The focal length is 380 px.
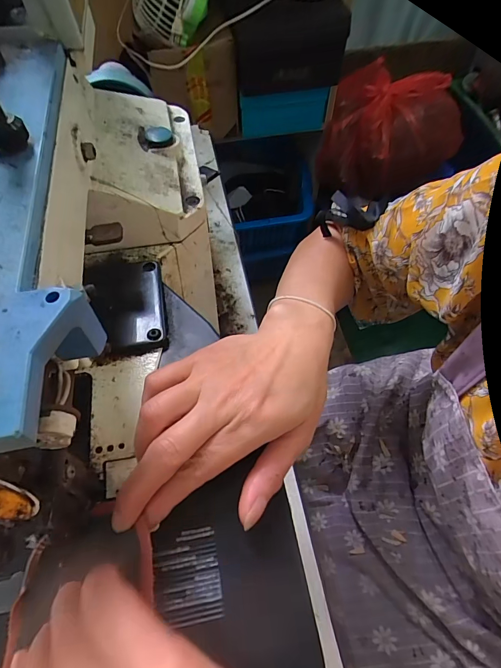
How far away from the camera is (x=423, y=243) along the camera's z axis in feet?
0.96

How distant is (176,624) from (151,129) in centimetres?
36.8

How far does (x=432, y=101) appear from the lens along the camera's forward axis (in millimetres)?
947

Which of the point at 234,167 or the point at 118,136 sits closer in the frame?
the point at 118,136

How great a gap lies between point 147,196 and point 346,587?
502 mm

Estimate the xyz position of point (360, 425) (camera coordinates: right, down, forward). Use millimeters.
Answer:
(155, 130, 535)

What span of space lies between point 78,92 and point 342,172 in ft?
2.86

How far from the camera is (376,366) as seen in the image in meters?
0.59

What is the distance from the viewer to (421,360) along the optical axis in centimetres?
56.6

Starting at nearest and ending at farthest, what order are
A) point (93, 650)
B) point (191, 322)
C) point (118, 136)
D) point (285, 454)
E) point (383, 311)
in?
1. point (93, 650)
2. point (285, 454)
3. point (191, 322)
4. point (118, 136)
5. point (383, 311)

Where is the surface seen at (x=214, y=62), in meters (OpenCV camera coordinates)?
(-0.082, -0.615, 0.857)

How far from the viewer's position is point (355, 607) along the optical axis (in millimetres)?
458

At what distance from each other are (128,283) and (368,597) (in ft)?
1.52

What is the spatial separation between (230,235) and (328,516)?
441 millimetres

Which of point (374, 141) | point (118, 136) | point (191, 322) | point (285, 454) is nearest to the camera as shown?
point (285, 454)

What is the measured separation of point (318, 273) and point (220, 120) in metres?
0.82

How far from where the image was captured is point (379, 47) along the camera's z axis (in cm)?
124.5

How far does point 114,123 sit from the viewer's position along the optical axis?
1.094ft

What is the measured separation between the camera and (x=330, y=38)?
0.88 m

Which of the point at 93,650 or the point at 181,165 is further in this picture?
the point at 181,165

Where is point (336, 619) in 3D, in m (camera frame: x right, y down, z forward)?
(0.105, 0.346, 0.459)

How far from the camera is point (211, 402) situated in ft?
0.66

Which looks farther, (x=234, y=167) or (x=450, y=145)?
(x=234, y=167)
